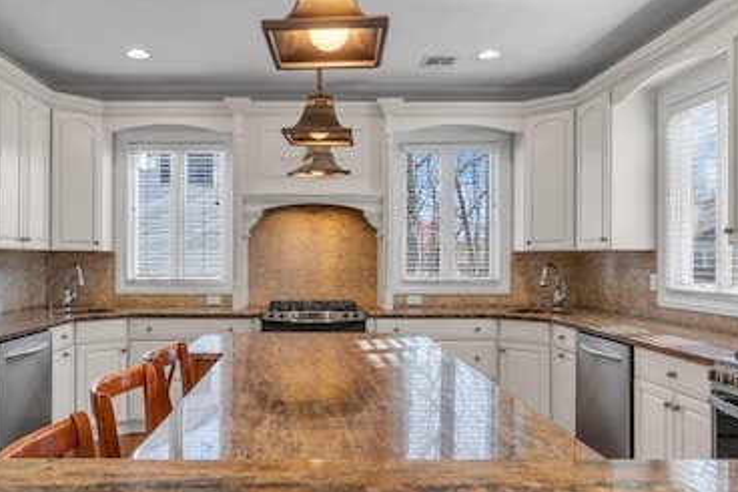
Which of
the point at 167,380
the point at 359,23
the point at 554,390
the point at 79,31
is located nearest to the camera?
the point at 359,23

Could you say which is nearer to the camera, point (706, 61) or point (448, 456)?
point (448, 456)

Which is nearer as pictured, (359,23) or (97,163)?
(359,23)

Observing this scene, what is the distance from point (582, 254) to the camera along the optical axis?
4.92m

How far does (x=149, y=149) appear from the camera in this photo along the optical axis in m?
4.62

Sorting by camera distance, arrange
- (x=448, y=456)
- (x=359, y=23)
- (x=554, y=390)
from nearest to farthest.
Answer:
(x=448, y=456) < (x=359, y=23) < (x=554, y=390)

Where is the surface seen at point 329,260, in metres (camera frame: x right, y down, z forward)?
(-0.32, 0.11, 4.89)

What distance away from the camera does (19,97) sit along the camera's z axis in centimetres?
370

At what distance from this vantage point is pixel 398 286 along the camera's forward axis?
4.68 meters

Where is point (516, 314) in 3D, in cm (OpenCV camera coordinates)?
(99, 47, 438)

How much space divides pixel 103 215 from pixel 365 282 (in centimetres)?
204

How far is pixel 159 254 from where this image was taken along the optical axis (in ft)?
15.2

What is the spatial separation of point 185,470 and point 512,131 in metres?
4.19

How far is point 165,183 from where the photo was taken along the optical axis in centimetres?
465

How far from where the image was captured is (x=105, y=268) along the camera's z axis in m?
4.59

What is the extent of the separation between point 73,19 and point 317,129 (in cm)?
181

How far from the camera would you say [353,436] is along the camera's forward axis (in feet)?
4.29

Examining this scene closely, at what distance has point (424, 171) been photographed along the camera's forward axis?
15.8 feet

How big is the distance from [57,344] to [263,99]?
228cm

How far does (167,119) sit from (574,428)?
11.2 feet

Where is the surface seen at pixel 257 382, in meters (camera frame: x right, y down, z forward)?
(-0.33, 0.40, 1.83)

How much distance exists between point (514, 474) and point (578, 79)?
4353 mm
